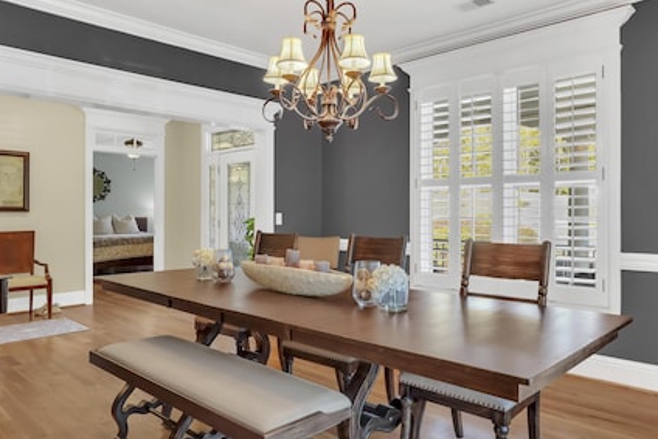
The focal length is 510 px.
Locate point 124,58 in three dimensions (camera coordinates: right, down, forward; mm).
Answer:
(-1584, -1253, 4042)

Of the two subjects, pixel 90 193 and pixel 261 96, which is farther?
pixel 90 193

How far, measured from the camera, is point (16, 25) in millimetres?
3523

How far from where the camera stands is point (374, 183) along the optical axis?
5.03 meters

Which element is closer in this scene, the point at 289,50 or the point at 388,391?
the point at 289,50

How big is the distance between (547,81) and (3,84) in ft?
12.4

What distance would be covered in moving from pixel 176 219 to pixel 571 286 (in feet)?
19.3

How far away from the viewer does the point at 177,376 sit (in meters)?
2.08

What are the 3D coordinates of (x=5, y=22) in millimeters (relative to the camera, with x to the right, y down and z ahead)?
(-2149, -1309, 3479)

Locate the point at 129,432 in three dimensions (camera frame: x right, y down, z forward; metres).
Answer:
(-1.06, 1.14, 2.73)

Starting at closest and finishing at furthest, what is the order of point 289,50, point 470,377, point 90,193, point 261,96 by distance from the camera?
point 470,377 < point 289,50 < point 261,96 < point 90,193

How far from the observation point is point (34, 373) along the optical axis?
146 inches

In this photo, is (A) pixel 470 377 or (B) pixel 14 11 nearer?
(A) pixel 470 377

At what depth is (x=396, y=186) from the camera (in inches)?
191

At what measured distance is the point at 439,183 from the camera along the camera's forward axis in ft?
14.5

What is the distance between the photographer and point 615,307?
3485 millimetres

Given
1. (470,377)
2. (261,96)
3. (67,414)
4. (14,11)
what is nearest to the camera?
(470,377)

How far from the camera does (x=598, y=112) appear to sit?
11.7ft

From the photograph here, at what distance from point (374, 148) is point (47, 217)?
13.9 feet

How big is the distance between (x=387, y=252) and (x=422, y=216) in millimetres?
1603

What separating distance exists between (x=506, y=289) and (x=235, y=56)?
3.12 m

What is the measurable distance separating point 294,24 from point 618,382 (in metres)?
3.56

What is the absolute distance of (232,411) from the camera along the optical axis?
1.75 metres
